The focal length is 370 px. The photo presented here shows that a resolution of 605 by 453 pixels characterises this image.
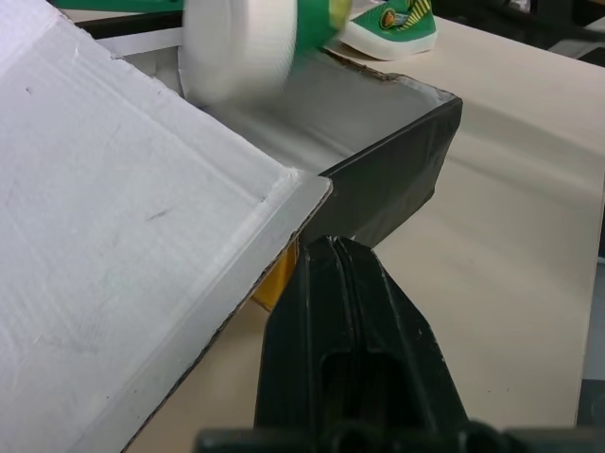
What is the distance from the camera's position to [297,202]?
92mm

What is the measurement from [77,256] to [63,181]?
0.101 ft

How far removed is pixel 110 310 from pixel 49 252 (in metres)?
0.03

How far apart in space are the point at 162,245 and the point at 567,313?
0.20 m

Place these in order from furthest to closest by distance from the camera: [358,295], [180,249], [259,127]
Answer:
1. [259,127]
2. [180,249]
3. [358,295]

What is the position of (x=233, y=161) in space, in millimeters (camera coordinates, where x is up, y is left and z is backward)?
(18, 19, -102)

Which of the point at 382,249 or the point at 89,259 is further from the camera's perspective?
the point at 382,249

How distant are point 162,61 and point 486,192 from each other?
23.0 centimetres

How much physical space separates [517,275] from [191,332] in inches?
7.39

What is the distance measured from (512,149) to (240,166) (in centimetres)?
28.6

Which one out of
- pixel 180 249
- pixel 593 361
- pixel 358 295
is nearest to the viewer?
pixel 358 295

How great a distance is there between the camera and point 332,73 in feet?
0.74

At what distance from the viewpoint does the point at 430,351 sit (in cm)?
6.2

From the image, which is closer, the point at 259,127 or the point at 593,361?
the point at 593,361

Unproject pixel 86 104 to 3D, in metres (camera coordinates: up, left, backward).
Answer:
(0.045, 0.078, -0.132)

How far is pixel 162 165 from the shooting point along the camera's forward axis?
0.11m

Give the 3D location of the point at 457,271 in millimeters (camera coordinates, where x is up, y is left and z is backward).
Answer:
(-23, -83, -199)

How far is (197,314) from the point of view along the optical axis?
0.281ft

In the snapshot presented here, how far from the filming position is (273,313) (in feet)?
0.23

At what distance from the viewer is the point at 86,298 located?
97 mm

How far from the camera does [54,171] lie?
12.1 cm

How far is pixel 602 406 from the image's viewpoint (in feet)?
0.49

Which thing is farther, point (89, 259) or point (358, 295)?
point (89, 259)
